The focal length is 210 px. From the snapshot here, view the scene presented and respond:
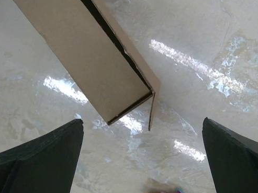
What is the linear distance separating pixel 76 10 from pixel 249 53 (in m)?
0.21

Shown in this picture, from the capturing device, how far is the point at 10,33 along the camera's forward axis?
28.2 centimetres

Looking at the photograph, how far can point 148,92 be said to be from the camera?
0.566ft

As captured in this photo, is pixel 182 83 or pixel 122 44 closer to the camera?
pixel 122 44

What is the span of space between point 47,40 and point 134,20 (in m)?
0.12

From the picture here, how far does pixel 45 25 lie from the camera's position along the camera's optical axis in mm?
178

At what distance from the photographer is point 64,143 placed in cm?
11.5

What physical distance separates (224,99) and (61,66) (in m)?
0.22

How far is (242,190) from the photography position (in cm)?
8.4

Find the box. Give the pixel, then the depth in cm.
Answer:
(77, 37), 17.5 cm

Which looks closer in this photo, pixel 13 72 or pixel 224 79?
pixel 224 79

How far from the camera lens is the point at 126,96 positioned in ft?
0.58

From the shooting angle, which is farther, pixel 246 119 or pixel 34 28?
pixel 34 28

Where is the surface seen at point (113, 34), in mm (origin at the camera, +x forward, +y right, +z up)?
(170, -13, 51)

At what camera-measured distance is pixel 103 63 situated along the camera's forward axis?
6.88 inches

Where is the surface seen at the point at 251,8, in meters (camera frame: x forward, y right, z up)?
(0.239, 0.150, 0.107)

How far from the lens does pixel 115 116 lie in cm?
18.3

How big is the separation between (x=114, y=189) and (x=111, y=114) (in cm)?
15.5
